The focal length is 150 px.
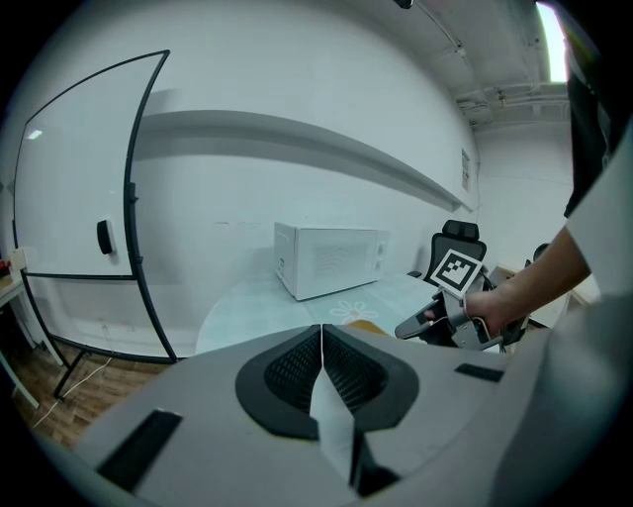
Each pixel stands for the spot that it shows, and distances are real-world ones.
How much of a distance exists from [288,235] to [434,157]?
1.526 metres

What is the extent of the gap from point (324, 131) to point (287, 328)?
0.867 meters

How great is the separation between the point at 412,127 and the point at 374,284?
4.076ft

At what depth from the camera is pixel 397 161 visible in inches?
34.78

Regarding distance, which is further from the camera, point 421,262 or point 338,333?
point 421,262

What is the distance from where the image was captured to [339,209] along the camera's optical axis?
933 mm

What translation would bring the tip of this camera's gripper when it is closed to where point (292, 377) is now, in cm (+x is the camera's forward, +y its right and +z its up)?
(-3.9, -2.3, -2.0)

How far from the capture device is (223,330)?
32.9 centimetres

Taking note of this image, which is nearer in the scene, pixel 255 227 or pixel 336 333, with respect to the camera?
pixel 336 333

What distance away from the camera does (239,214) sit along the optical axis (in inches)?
27.79

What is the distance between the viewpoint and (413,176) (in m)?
1.098

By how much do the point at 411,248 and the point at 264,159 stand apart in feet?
4.855

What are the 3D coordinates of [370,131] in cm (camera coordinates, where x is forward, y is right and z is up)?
(71.5, 30.6, 71.2)

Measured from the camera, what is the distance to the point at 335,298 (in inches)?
21.29

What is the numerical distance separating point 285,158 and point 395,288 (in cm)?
86.6

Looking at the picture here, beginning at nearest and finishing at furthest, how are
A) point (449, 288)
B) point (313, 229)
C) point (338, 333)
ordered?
point (338, 333) < point (449, 288) < point (313, 229)

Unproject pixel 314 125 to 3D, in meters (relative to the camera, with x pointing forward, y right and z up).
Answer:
(0.589, -0.022, 0.605)

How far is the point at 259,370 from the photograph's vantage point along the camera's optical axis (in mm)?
53

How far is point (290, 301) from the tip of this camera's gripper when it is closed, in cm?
42.4

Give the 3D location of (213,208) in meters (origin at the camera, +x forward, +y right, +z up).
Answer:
(0.643, -0.528, 0.217)

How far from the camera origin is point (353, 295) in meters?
0.571

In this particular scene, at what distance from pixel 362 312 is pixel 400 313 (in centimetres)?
13.7

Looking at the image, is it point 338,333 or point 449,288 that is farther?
point 449,288

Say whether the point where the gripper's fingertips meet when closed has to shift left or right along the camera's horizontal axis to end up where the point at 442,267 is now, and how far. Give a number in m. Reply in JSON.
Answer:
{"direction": "right", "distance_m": 0.198}

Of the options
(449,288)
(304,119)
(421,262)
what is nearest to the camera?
(449,288)

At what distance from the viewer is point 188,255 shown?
0.638m

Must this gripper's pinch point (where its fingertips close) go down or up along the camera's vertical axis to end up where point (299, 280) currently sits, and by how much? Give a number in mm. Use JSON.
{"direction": "down", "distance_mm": 39}
